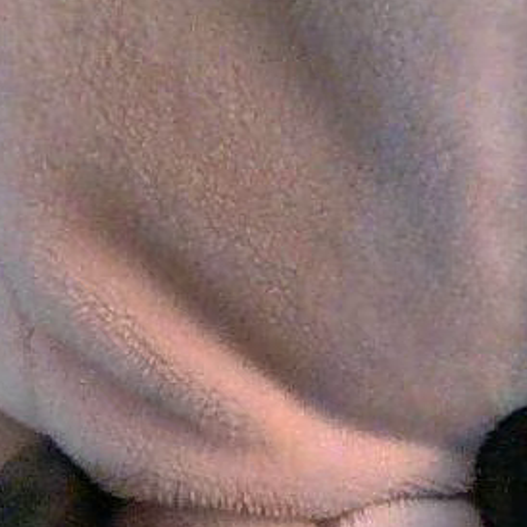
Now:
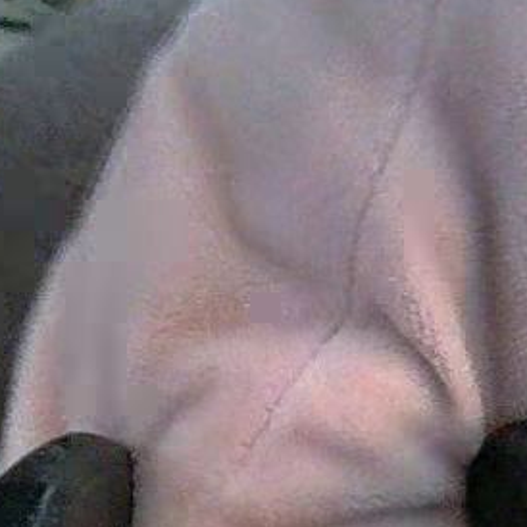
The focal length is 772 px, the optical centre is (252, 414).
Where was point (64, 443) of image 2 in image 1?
on the gripper
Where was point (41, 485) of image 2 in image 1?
on the gripper
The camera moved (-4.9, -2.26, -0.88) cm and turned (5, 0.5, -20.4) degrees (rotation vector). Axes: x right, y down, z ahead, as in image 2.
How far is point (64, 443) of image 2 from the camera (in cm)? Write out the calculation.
Same point in image 1: it moves with the camera, so can't triangulate
Estimated depth: about 9.1 cm
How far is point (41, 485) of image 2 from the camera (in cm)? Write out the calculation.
Same point in image 1: it moves with the camera, so can't triangulate
Estimated depth: about 7.8 cm
